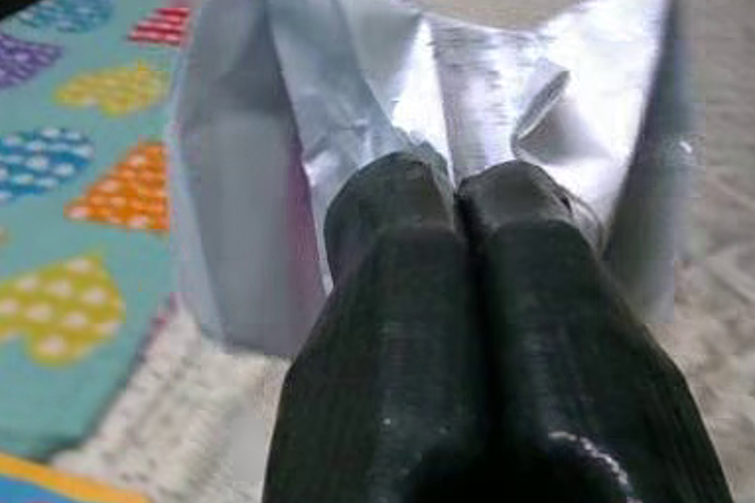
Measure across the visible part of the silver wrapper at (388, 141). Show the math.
Real size ≈ 8.1 cm
Endpoints: (171, 111), (682, 183)
Apparent size = sqrt((682 - 171)^2 + (183 - 111)^2) = 516 px
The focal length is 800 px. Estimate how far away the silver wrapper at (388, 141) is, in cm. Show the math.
Distance from the camera = focal length * real size / apparent size = 800 * 8.1 / 516 = 12.6 cm
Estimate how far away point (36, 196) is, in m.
0.751
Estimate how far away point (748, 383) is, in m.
0.566
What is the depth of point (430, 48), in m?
0.123
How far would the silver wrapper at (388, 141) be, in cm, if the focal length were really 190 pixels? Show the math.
Distance from the camera = focal length * real size / apparent size = 190 * 8.1 / 516 = 3.0 cm
